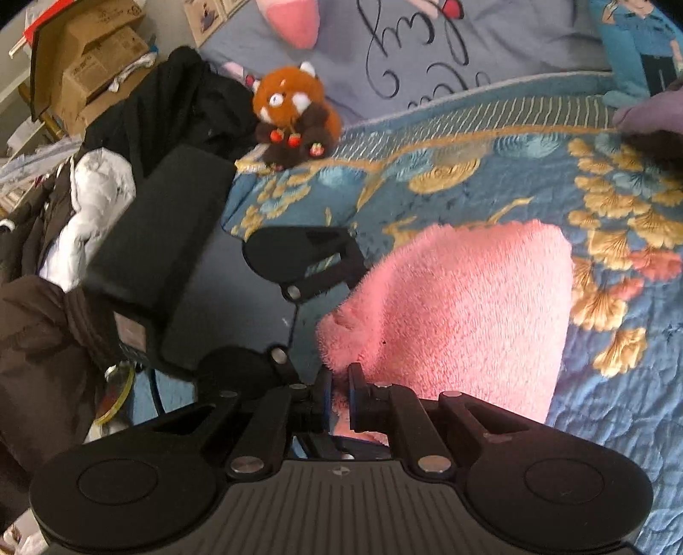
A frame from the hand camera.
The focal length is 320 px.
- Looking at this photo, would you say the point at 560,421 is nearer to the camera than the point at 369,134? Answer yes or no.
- Yes.
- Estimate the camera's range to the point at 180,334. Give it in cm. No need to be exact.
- ~13 centimeters.
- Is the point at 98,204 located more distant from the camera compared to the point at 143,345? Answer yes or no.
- Yes.
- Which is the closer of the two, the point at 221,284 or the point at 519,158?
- The point at 221,284.
